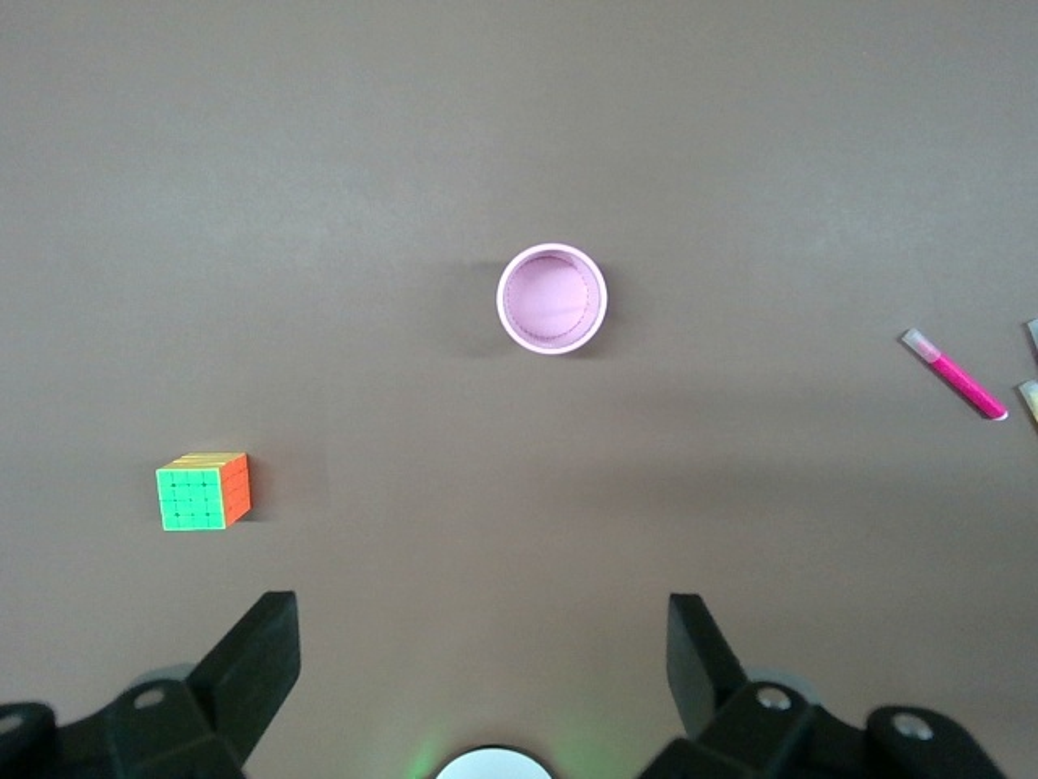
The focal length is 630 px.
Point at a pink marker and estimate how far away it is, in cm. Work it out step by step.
Position in the image: (957, 377)
Edge pixels: (906, 331), (1003, 418)
Size in pixels = √((1003 − 906)² + (418 − 331)²) = 130 px
Actual size ≈ 13.4 cm
Depth = focal length × actual size ÷ size in pixels = 630 × 13.4 ÷ 130 = 64.9 cm
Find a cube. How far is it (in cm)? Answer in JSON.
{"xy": [203, 487], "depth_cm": 57.9}
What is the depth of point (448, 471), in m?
0.639
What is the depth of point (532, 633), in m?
0.669
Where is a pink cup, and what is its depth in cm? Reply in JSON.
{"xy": [553, 288], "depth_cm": 60.6}
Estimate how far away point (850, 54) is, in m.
0.573
